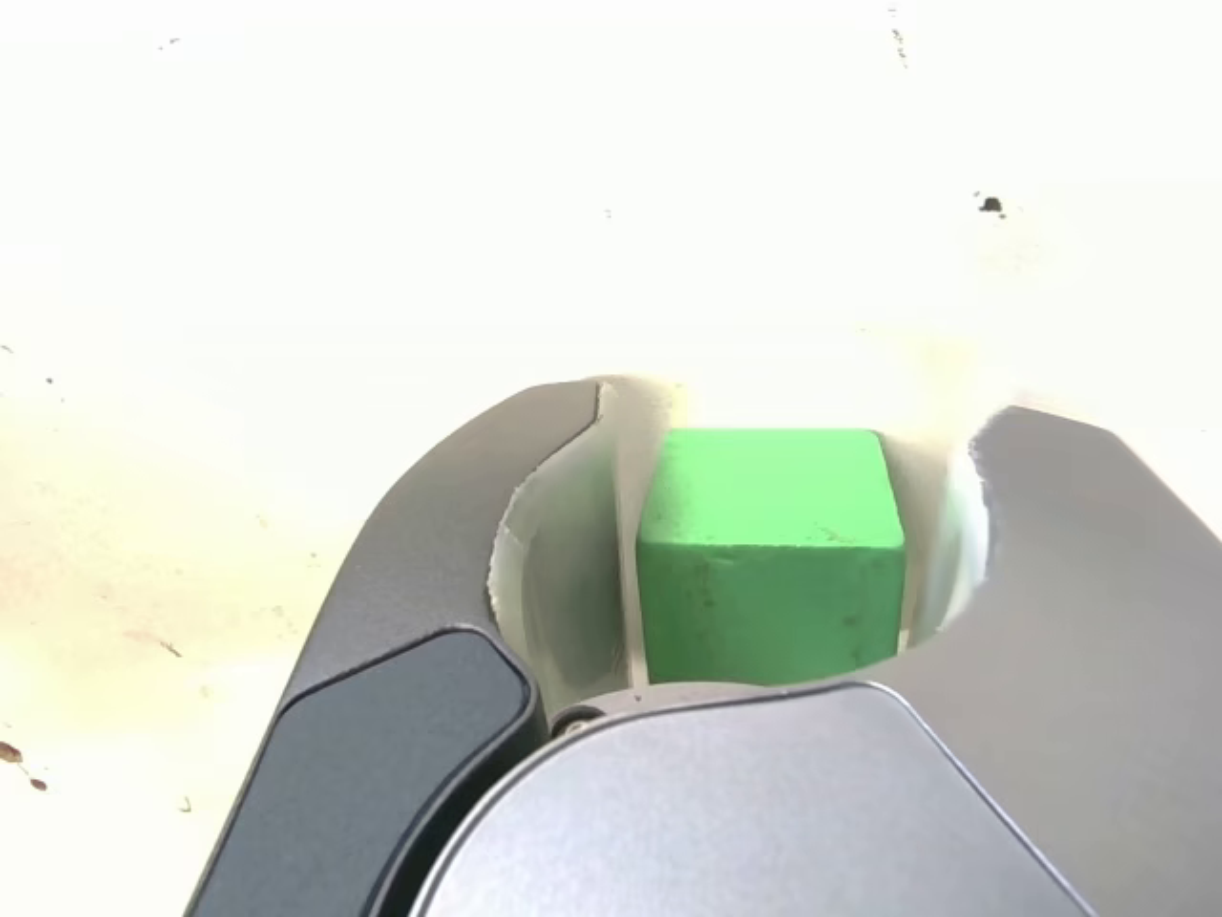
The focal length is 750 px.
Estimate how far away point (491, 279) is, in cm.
14.2
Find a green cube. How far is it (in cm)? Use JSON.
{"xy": [774, 572], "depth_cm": 11.2}
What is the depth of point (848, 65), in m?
0.114
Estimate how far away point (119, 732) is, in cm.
23.9
